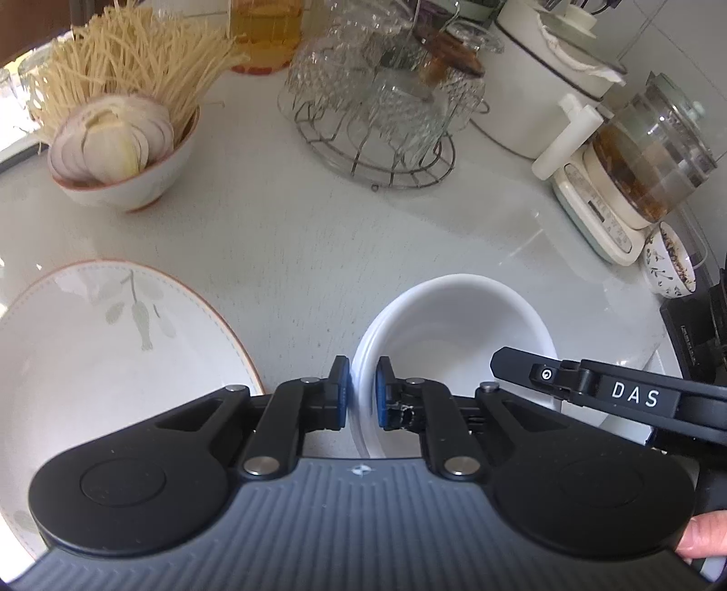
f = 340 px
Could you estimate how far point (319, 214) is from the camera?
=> About 0.263 m.
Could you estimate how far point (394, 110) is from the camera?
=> About 0.223 m.
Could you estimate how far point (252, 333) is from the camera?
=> About 0.209 m.
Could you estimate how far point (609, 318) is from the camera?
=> About 0.322 m.
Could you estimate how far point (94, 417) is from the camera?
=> About 0.148 m.
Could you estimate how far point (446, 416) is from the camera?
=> About 0.083 m.
